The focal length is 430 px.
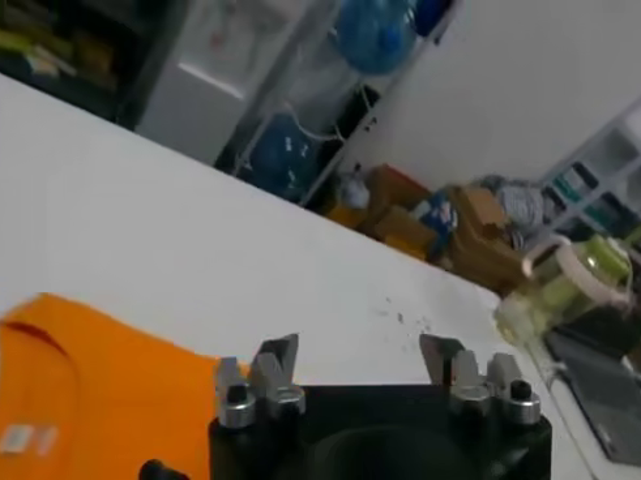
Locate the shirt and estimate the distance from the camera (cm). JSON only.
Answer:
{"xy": [80, 407], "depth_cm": 30.3}

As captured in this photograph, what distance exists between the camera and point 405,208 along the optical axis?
7.876 ft

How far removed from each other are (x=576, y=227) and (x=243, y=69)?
2013 mm

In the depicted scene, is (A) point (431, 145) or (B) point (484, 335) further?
(A) point (431, 145)

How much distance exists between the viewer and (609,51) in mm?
1964

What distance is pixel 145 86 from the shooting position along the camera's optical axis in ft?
5.170

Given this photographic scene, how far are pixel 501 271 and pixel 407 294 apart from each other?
6.376ft

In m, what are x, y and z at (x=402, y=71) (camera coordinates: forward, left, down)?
(1.575, -0.306, -0.625)

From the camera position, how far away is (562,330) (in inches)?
34.06

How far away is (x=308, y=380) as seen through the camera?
0.436m

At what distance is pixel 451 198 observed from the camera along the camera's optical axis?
2.296 metres

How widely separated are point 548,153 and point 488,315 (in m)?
1.956

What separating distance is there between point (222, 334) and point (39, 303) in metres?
0.149

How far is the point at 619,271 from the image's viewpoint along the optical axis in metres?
0.640

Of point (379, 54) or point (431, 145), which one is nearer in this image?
point (379, 54)

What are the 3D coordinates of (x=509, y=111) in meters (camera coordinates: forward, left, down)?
(2.146, -0.973, -0.659)

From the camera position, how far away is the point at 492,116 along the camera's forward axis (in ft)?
7.064

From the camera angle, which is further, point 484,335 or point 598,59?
point 598,59
